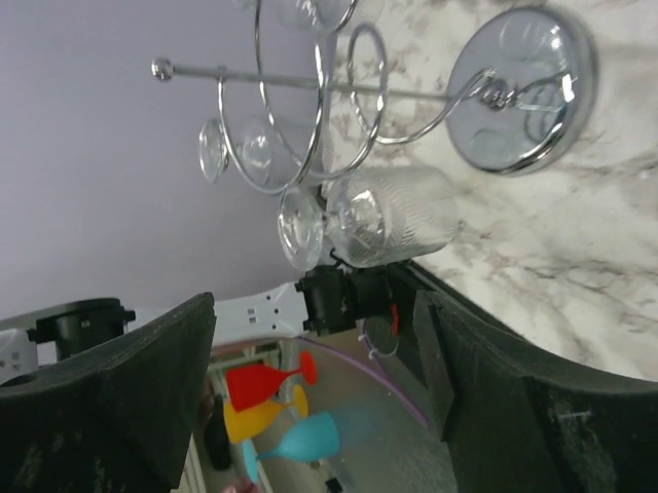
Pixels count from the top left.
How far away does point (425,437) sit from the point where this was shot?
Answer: 54.4 centimetres.
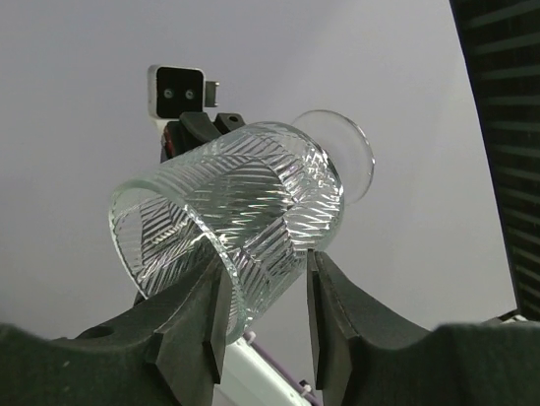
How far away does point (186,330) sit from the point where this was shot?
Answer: 8.4 centimetres.
